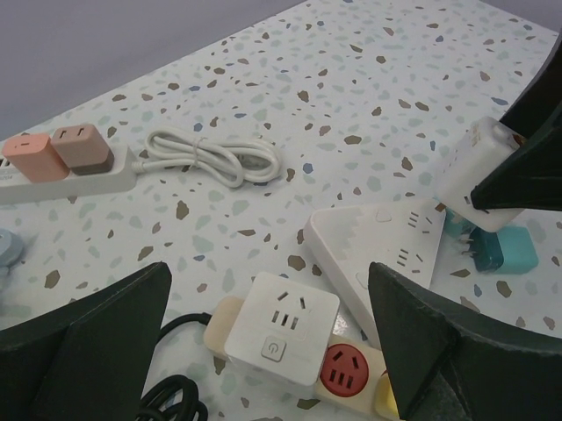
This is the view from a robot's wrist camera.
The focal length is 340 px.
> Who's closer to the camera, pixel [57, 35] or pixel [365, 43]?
Pixel [57, 35]
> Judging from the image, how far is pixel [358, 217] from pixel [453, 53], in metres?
0.365 m
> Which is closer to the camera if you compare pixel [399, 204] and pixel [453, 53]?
Pixel [399, 204]
